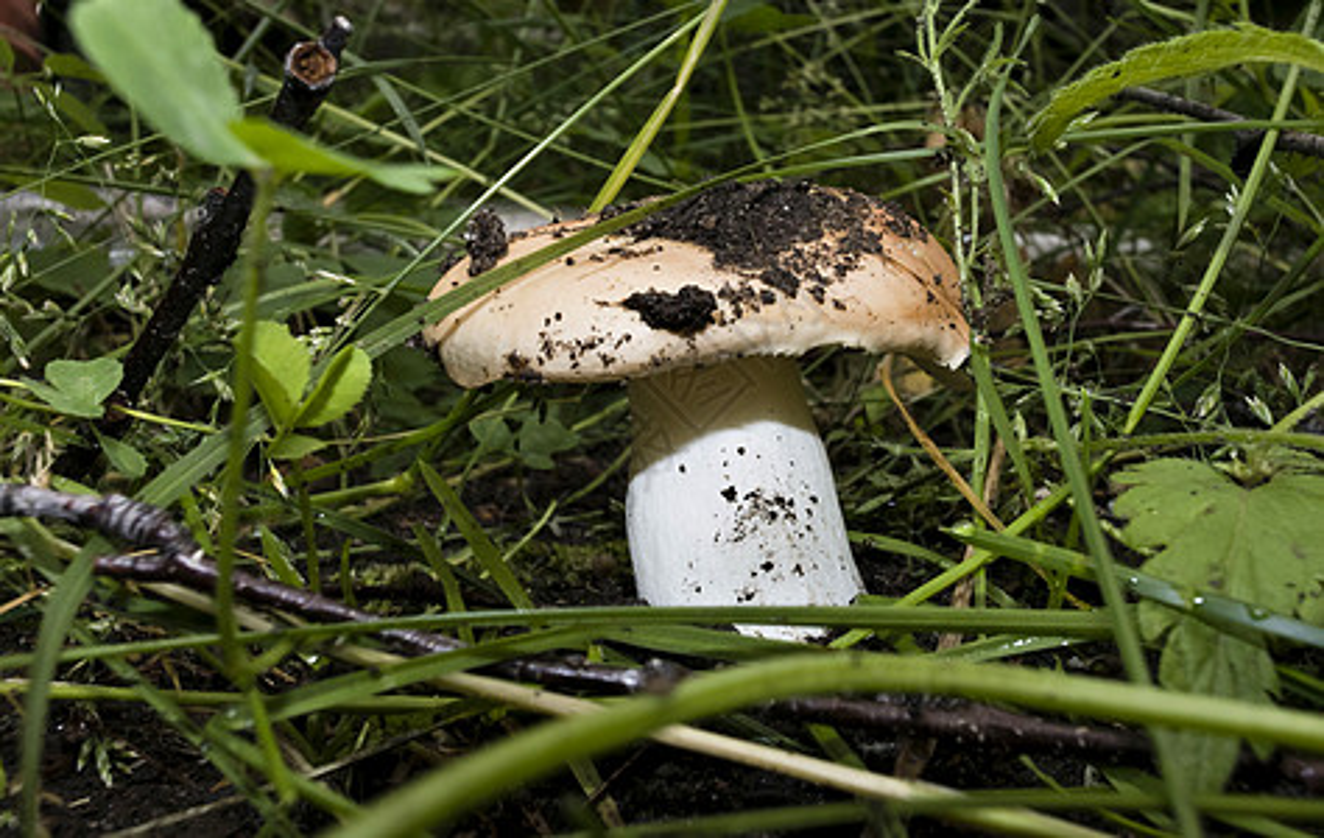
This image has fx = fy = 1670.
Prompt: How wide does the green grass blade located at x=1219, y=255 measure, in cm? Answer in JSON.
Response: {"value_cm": 0.3}

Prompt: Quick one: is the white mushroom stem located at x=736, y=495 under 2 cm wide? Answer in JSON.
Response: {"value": false}

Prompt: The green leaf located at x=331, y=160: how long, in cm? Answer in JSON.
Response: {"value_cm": 2.4}

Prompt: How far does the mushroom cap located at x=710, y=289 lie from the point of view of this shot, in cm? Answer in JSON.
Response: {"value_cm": 25.9}

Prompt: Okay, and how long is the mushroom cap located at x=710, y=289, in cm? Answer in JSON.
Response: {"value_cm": 8.4}

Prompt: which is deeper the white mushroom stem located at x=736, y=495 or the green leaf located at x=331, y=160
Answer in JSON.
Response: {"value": "white mushroom stem"}

